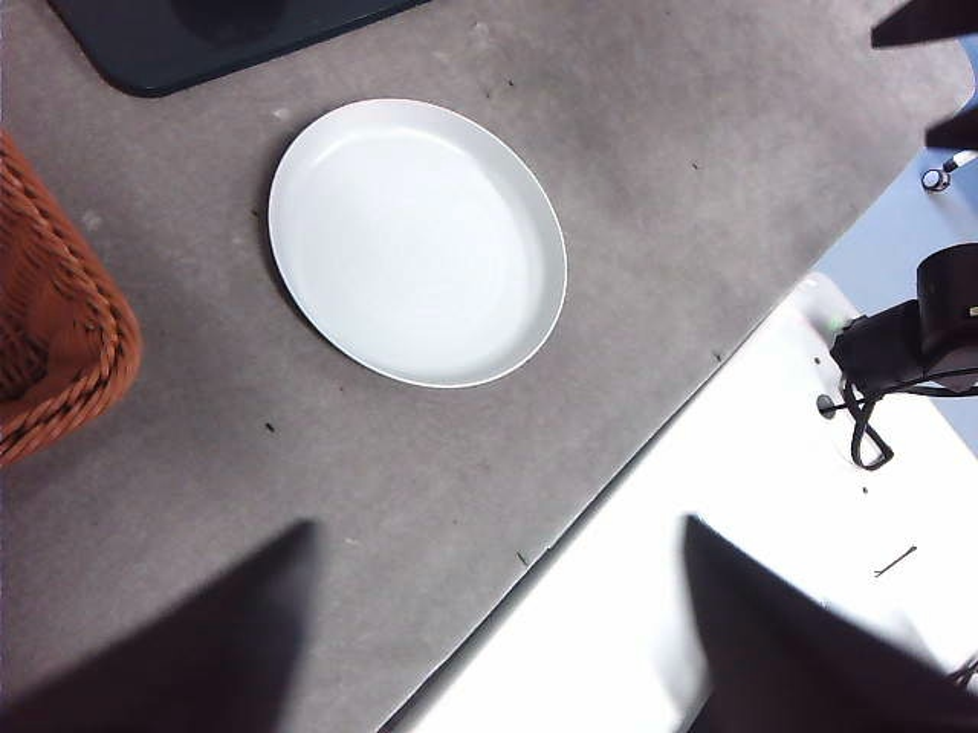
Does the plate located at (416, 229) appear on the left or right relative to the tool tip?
left
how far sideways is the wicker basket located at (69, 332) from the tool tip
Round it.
18 centimetres left
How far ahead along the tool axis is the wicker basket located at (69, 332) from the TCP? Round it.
approx. 18 centimetres
